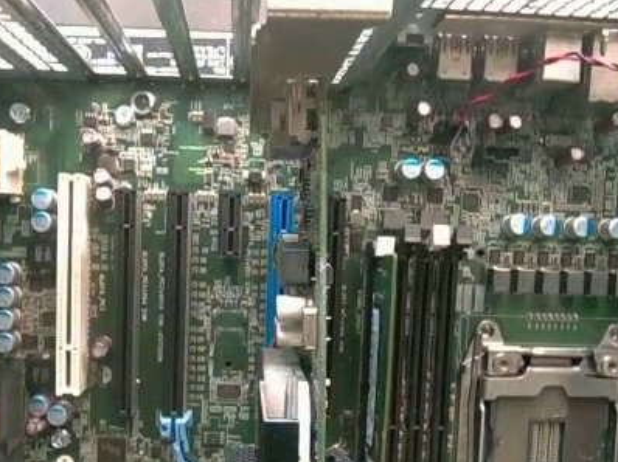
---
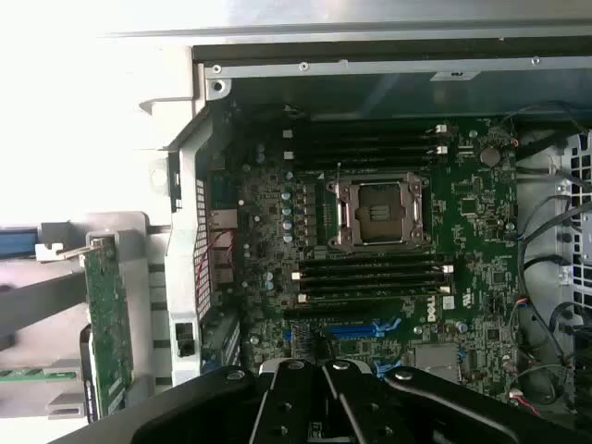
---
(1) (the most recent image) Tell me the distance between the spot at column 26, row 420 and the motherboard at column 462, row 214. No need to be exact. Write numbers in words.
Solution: Four hundred ninety-seven millimetres
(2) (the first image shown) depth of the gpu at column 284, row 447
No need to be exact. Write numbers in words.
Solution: One hundred twenty-one millimetres
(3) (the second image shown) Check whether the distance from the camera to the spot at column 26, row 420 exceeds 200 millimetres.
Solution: Yes
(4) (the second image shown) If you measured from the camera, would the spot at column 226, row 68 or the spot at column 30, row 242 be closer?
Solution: The spot at column 226, row 68
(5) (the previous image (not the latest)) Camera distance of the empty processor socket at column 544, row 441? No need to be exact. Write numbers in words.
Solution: Two hundred fifty-nine millimetres
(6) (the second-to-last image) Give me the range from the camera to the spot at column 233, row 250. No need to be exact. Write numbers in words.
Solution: Two hundred forty-one millimetres
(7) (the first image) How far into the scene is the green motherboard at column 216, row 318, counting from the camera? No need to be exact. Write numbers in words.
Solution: Two hundred forty-six millimetres
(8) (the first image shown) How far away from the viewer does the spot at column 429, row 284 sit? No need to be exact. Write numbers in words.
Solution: Two hundred fifty-one millimetres
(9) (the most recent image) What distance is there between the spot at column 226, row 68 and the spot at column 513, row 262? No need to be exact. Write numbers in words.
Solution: Three hundred thirty-four millimetres
